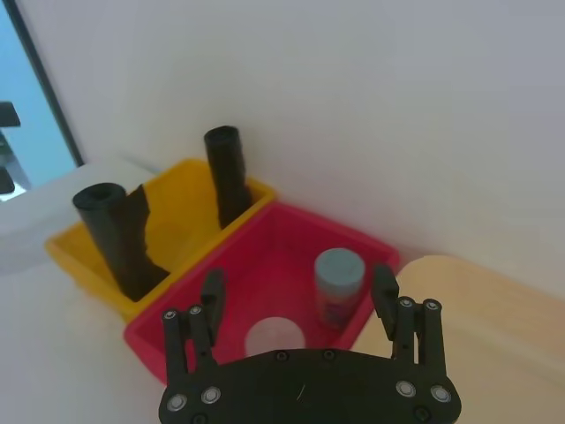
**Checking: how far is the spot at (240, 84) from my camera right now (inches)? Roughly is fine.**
The spot at (240, 84) lies at roughly 17 inches from the camera.

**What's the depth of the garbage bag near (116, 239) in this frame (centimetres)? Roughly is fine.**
Relative to the camera, the garbage bag near (116, 239) sits at a depth of 34 centimetres.

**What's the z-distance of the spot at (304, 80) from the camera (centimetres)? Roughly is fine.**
Relative to the camera, the spot at (304, 80) sits at a depth of 37 centimetres.

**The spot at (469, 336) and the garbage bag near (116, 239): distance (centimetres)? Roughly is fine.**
distance from the spot at (469, 336) to the garbage bag near (116, 239) is roughly 38 centimetres

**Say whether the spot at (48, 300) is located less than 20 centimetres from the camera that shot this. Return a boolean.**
false

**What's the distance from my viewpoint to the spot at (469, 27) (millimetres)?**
The spot at (469, 27) sits 254 millimetres from the camera.

